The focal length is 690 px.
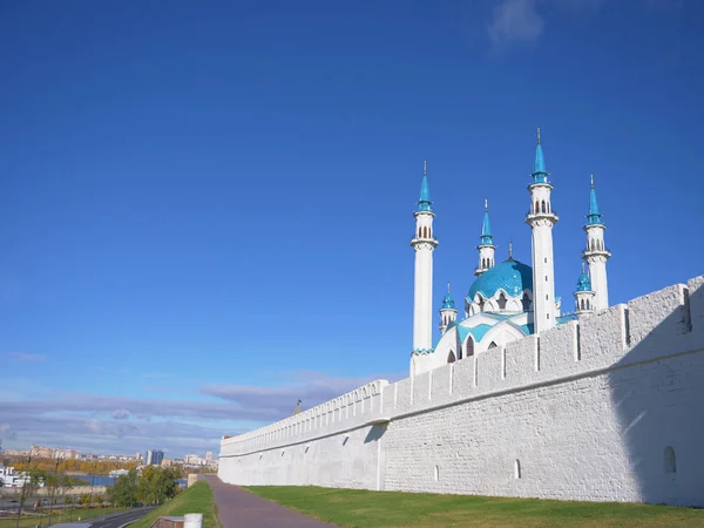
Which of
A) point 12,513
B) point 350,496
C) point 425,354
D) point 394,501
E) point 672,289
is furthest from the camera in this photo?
point 12,513

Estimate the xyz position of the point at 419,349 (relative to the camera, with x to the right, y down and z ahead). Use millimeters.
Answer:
(3785, 4772, 38531)

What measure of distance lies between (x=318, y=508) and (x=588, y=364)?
844 centimetres

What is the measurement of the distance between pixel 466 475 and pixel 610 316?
702 cm

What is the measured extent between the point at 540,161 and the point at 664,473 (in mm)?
27603

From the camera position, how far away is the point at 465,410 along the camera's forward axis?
19.1 metres

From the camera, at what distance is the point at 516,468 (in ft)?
52.8

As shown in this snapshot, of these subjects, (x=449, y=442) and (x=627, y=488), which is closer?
(x=627, y=488)

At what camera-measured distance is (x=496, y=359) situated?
17656mm

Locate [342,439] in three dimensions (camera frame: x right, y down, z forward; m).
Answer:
(-0.44, 7.73, 30.28)

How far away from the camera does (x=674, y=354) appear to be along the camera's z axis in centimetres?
1181

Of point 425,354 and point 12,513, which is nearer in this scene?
point 425,354

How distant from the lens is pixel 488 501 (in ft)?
50.5

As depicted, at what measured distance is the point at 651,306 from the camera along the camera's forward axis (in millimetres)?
12453

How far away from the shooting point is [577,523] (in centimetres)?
1055

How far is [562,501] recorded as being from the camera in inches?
543

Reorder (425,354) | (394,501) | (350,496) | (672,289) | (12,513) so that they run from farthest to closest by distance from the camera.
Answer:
1. (12,513)
2. (425,354)
3. (350,496)
4. (394,501)
5. (672,289)

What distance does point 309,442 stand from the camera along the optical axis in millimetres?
37031

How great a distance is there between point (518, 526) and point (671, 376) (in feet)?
12.2

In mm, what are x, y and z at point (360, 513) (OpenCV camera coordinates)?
(202, 5720, 15758)

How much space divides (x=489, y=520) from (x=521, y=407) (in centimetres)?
457

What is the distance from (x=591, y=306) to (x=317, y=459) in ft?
63.8

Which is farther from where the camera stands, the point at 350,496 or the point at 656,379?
the point at 350,496
